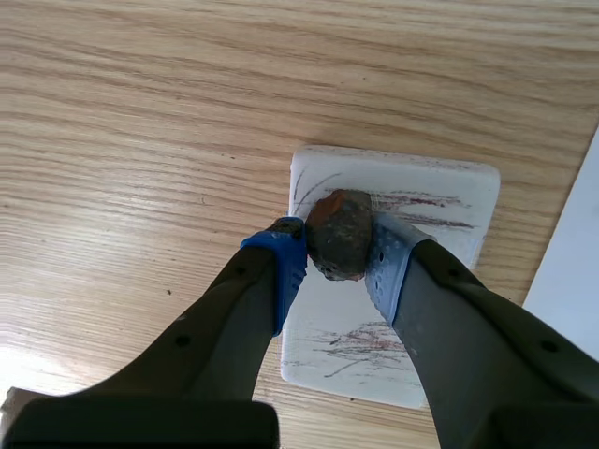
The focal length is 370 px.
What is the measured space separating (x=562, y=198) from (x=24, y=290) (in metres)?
0.232

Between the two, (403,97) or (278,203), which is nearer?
(403,97)

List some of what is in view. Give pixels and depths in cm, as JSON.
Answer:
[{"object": "streak plate", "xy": [439, 187], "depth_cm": 10.7}, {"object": "mineral", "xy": [339, 233], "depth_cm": 12.8}]

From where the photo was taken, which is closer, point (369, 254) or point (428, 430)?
point (369, 254)

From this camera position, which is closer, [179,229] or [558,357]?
[558,357]

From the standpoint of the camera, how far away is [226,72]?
0.380 feet

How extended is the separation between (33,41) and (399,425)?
0.705 ft

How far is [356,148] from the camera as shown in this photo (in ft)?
0.391

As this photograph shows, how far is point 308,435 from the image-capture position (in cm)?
19.1

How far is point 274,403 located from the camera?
0.603 ft

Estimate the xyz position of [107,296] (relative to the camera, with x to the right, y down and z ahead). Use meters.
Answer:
(-0.091, 0.030, 0.171)

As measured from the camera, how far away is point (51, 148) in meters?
0.140

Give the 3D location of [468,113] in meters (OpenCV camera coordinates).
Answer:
(0.049, -0.035, 0.108)

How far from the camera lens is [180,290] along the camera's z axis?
0.161 meters

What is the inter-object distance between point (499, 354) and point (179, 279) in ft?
0.409

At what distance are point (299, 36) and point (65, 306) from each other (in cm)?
16.6

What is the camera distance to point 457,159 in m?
0.115

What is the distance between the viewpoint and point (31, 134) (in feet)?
0.456
